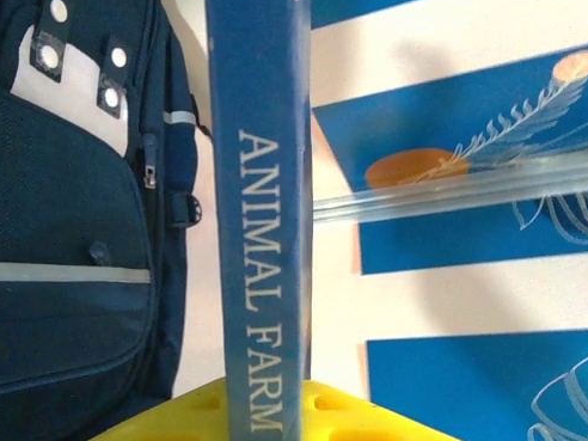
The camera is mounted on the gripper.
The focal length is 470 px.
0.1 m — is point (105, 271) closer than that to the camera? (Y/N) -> N
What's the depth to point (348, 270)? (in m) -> 0.825
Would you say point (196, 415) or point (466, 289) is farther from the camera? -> point (466, 289)
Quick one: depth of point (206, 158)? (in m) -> 0.457
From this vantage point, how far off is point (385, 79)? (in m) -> 0.574
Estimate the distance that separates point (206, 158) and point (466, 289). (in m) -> 0.495
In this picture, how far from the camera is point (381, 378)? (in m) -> 0.741
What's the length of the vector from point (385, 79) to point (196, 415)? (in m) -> 0.552
